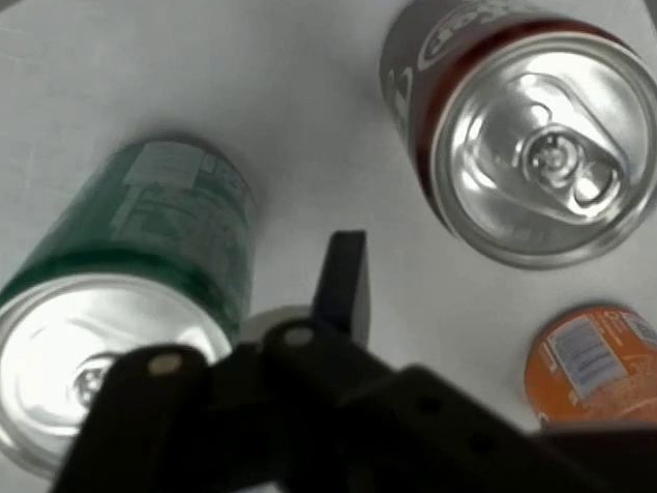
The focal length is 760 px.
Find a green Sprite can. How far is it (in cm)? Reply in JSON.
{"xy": [130, 280], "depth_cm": 15.4}
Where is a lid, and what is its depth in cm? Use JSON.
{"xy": [554, 135], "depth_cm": 15.7}
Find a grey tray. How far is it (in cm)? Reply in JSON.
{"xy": [209, 33], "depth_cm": 24.1}
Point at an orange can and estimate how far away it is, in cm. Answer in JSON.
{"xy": [604, 373], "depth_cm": 25.3}
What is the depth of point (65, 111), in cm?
24.2
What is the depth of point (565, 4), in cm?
25.7
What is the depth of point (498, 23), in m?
0.167
